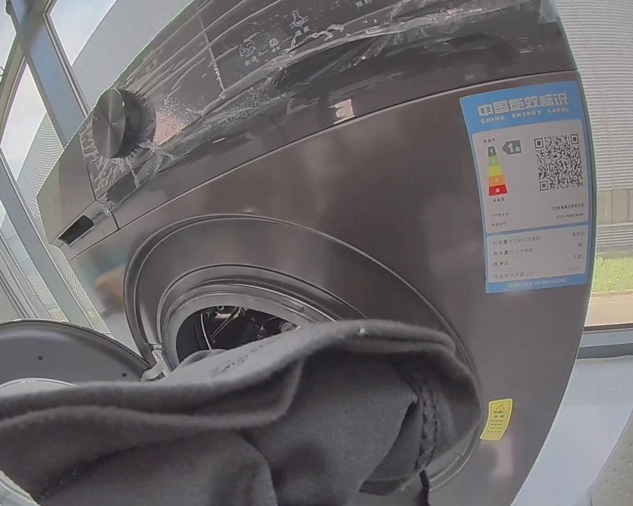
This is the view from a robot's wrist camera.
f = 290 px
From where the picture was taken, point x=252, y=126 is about 16.7 centimetres away.
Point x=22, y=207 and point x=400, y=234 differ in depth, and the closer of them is point x=400, y=234.
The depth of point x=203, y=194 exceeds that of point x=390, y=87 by 6.3 centimetres.
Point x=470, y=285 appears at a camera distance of 16.8 centimetres.
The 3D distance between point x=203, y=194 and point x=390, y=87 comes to 14.2 centimetres.
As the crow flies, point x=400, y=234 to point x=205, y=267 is 17.4 centimetres.
